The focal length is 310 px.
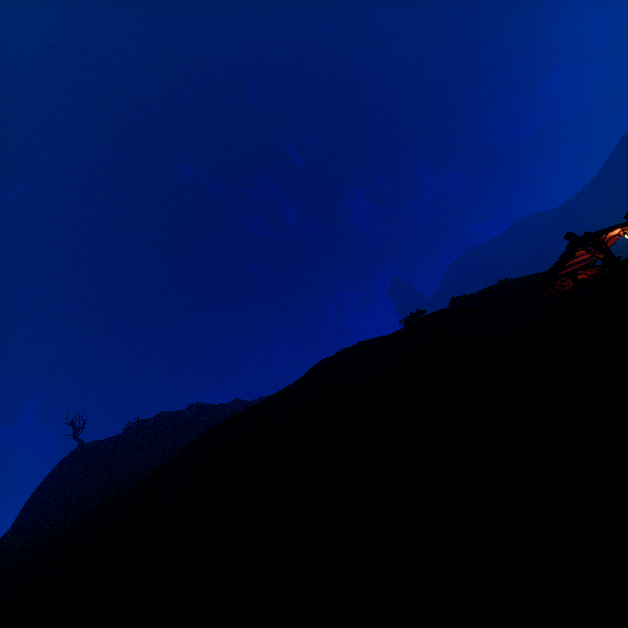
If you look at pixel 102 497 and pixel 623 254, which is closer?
pixel 102 497

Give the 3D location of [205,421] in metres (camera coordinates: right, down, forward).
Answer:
(-11.01, 10.91, 31.88)

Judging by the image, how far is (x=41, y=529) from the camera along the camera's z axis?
17.4 metres

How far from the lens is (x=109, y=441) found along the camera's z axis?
96.6 feet

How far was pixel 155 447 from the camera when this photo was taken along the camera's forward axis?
27625mm

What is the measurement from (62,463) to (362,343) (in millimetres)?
30314

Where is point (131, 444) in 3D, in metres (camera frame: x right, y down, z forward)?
(-16.57, 11.83, 28.58)

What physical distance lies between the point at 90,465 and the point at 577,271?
36.1 meters

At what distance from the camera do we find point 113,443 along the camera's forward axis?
95.4 feet

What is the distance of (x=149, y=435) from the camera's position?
29656mm

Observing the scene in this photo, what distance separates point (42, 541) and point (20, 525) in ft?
45.3

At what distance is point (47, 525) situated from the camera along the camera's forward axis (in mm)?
17750

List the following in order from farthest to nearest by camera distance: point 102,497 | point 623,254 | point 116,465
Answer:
1. point 623,254
2. point 116,465
3. point 102,497

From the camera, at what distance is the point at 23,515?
23.4 metres

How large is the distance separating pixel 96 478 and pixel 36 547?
48.3 feet

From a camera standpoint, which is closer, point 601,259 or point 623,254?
point 601,259

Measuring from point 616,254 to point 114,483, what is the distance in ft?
251

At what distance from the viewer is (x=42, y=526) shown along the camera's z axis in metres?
18.3

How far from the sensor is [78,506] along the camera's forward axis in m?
19.9

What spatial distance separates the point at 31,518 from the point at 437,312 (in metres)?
30.2

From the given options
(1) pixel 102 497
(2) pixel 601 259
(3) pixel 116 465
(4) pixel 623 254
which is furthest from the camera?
(4) pixel 623 254

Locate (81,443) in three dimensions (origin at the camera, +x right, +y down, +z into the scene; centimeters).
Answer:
(-2255, 1254, 3052)
